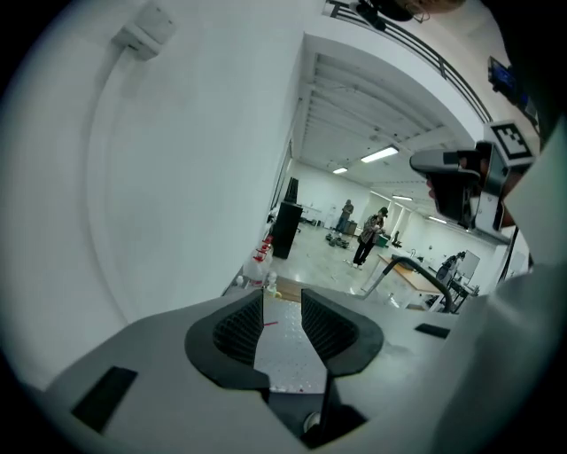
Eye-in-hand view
Is the distance from the camera to the spot at pixel <393, 207> smaller than the distance from the camera to the spot at pixel <334, 286>? Return a boolean.
=> false
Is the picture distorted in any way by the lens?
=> Yes, it has a fisheye look with dark corners.
distance from the hall at <365, 238> to the spot at pixel <220, 215>?
=> 3.34m
Which has more distance from the camera: the hall at <365, 238> or the spot at pixel <273, 245>?
=> the hall at <365, 238>
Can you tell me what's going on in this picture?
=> A black-jawed gripper is seen up close in a bright white indoor workspace, with another handheld device at the right and a couple of people standing in the background.
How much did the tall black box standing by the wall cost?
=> I can't tell from the photo.
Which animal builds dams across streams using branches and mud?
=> The beaver.
